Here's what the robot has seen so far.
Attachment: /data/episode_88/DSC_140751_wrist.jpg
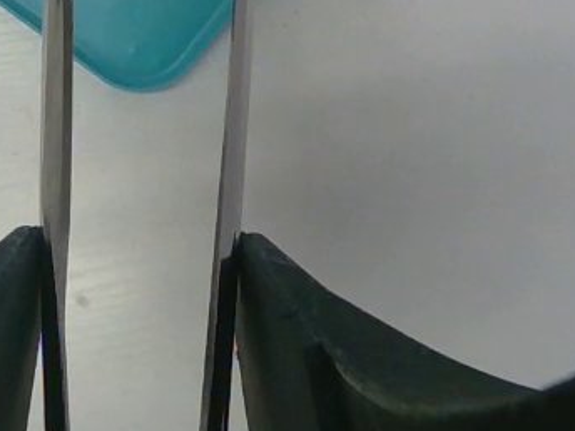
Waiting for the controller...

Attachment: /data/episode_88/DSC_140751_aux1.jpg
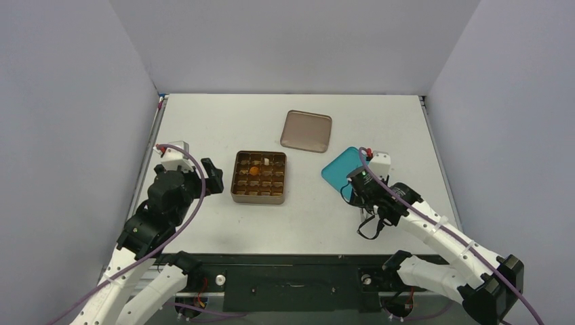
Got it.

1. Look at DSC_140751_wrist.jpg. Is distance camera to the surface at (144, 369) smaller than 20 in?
yep
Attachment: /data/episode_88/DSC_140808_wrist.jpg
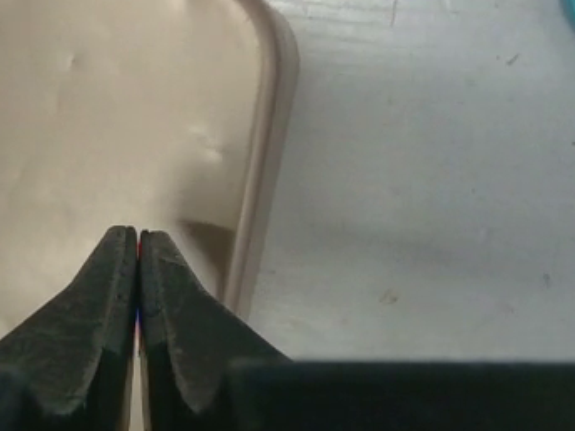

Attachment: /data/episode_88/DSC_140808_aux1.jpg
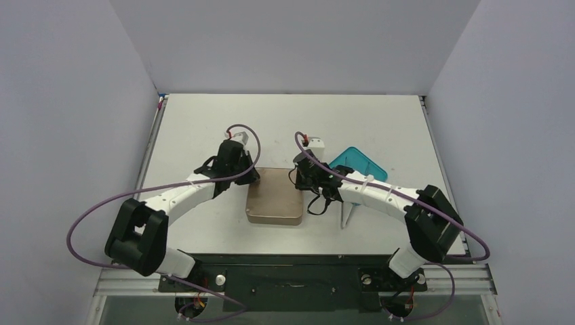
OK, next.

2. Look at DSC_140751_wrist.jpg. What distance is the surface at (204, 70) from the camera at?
The camera is 10.5 in from the surface at (204, 70).
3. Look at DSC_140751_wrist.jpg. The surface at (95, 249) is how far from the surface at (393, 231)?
Roughly 4.5 in in a straight line.
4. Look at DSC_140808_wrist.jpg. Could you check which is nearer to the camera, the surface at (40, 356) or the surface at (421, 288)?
I'd say the surface at (40, 356).
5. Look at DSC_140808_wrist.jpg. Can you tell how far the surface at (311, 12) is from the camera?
Somewhere near 8.6 in.
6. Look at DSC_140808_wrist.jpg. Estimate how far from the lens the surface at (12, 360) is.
Maybe 3.1 in.
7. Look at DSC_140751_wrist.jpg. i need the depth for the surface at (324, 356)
Roughly 3.3 in from the viewpoint.
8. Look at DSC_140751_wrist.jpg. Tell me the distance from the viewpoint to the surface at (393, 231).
About 11.6 in.
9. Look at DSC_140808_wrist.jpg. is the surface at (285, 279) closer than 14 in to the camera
yep
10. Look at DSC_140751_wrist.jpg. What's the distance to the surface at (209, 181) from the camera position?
Maybe 10.9 in.
